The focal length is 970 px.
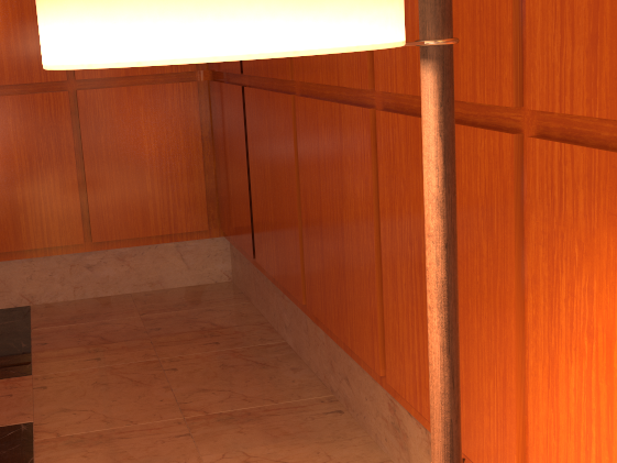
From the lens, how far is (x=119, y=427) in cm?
323

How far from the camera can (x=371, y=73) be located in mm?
2583

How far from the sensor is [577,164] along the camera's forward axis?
1.64 meters

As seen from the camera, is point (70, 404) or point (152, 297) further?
point (152, 297)

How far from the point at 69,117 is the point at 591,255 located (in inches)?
137

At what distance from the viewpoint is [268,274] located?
13.4ft

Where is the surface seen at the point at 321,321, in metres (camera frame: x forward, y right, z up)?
(3.29, 0.04, -0.30)

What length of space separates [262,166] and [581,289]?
235 centimetres

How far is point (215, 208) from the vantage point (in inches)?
196

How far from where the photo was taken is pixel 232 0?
66 centimetres

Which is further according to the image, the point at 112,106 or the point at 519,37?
the point at 112,106

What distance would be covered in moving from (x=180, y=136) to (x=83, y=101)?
0.51 meters

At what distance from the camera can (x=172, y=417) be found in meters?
3.29

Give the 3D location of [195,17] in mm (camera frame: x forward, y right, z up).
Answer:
(664, -77, 146)

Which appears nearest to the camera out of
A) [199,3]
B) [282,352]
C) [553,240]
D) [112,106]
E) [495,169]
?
[199,3]

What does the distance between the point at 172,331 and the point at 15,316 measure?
2.93 ft

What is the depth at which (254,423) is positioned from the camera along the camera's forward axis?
10.5 feet

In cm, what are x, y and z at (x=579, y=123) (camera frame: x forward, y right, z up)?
(166, 45, 18)

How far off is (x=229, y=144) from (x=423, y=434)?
2.22 m

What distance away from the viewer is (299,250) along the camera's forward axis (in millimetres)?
3468

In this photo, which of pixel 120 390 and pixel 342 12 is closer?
pixel 342 12

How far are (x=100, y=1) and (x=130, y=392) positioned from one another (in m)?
3.01

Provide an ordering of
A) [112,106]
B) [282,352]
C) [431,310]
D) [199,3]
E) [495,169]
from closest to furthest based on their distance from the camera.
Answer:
[199,3], [431,310], [495,169], [282,352], [112,106]
